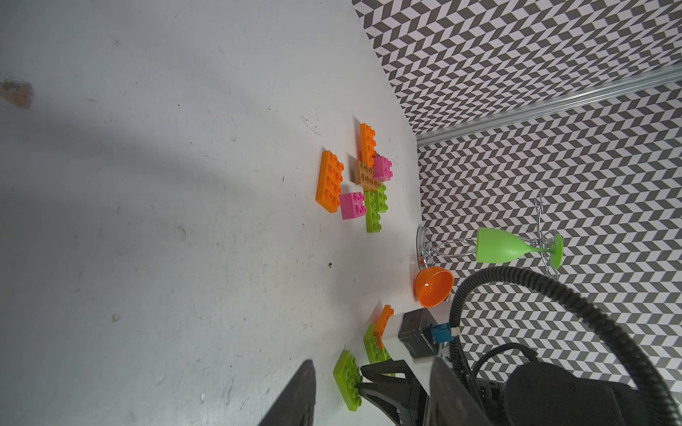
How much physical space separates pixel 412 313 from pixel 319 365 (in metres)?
0.113

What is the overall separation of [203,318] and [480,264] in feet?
2.687

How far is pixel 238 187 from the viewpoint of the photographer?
0.602 ft

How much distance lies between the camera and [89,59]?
4.56 inches

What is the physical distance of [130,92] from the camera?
0.129 metres

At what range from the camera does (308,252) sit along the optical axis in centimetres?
25.4

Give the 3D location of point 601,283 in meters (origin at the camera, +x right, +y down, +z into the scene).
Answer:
(0.681, 0.140, 0.679)

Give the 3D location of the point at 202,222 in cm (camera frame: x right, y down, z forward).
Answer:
(-10.5, -0.4, 15.6)

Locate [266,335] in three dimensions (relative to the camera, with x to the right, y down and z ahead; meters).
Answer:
(-0.078, 0.081, 0.194)

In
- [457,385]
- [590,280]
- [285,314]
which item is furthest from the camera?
[590,280]

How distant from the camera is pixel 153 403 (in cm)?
12.5

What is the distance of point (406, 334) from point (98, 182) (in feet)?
0.726

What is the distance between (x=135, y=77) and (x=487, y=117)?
91.4cm

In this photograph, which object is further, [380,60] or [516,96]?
[516,96]

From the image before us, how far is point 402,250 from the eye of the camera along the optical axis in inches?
22.68

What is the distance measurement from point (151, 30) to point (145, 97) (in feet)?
0.133

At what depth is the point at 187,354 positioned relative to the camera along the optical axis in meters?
0.141

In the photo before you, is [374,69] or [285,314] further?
[374,69]

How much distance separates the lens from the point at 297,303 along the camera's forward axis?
0.756ft

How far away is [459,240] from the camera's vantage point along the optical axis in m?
0.836

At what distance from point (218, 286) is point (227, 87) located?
0.460 ft

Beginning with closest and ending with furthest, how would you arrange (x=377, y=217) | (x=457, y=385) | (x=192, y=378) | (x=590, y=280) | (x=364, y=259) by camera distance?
(x=457, y=385), (x=192, y=378), (x=364, y=259), (x=377, y=217), (x=590, y=280)

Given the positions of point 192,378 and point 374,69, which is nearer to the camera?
point 192,378
